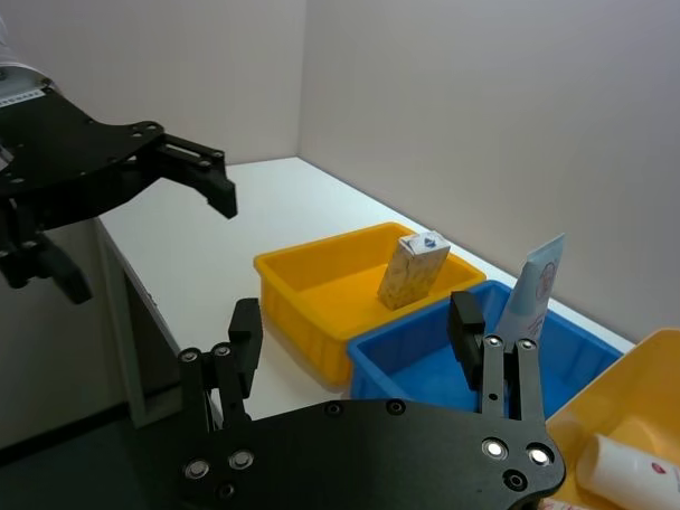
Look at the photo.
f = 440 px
Prompt: How far away does the spot at 676,172 sit from the point where this was shot? Round it.
Response: 45 centimeters

Prompt: The spot at 102,416 — depth? Round it.
Response: 105 centimeters

Prompt: How far do you reckon the spot at 362,30 is from the spot at 274,258? Round it.
Response: 48 centimeters

Prompt: Which is the closer of the two, the spot at 360,280 or the spot at 479,372?
Response: the spot at 479,372

Prompt: I'd like the distance from the camera to the spot at 274,258. Round it.
Response: 52 centimeters

Prompt: Is the spot at 119,138 more than 40 centimeters from where the picture was taken? Answer yes or no.
Response: no

